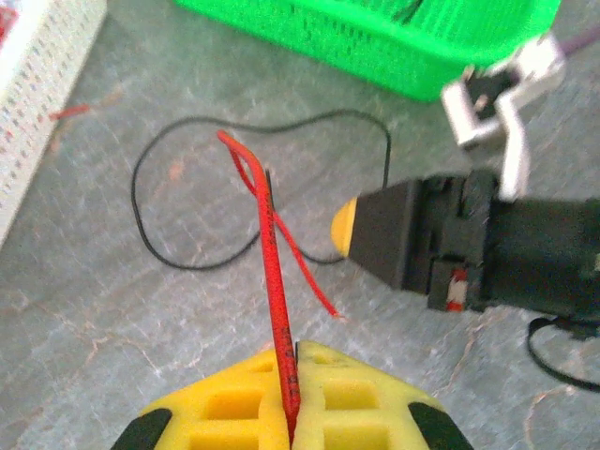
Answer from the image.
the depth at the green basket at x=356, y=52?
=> 12.0 inches.
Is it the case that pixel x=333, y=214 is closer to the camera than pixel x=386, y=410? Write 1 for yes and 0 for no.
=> 0
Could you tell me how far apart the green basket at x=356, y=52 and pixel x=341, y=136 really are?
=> 2.8 inches.
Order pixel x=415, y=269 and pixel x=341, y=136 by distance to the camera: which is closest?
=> Pixel x=415, y=269.
